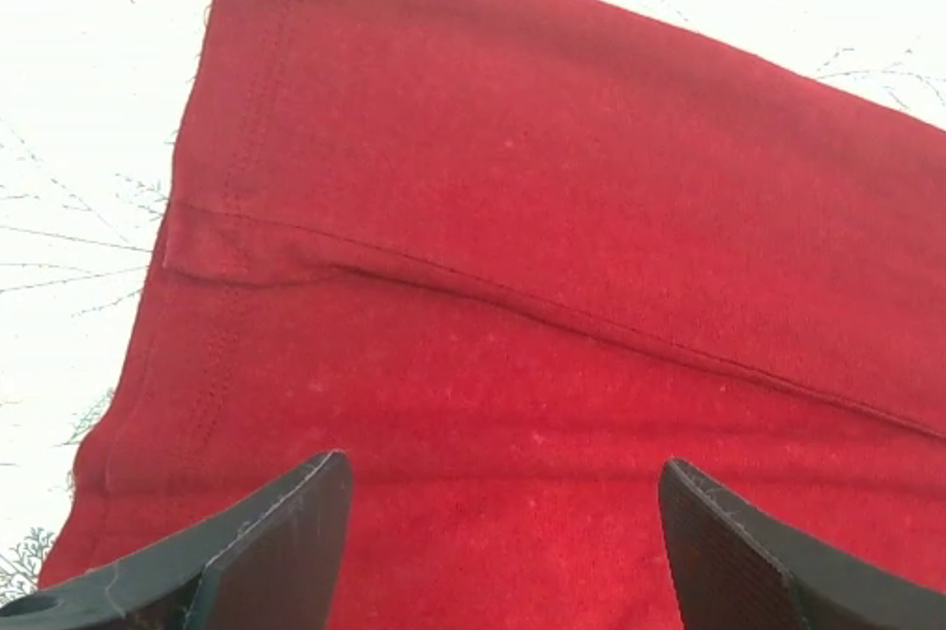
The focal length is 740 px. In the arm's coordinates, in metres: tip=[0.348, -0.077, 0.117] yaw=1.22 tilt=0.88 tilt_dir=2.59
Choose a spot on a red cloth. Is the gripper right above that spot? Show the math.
Red cloth: at (513, 242)
Spot straight below the gripper: (436, 432)
Offset right in the image ≈ 0.024 m
Offset up in the image ≈ 0.062 m
Image right, in the arm's axes = (cos(yaw), sin(yaw)) = (cos(1.22), sin(1.22)) = (0.344, 0.939)
Image up, in the arm's axes = (-sin(yaw), cos(yaw)) = (-0.939, 0.344)
Move = offset right × image right + offset up × image up = 0.024 × (0.344, 0.939) + 0.062 × (-0.939, 0.344) = (-0.050, 0.044) m
New position = tip + move = (0.348, -0.077) + (-0.050, 0.044) = (0.298, -0.033) m
Length of the move = √((-0.050)² + 0.044²) = 0.067 m
Lined up (within 0.02 m)? 0.067 ≥ 0.02, so no
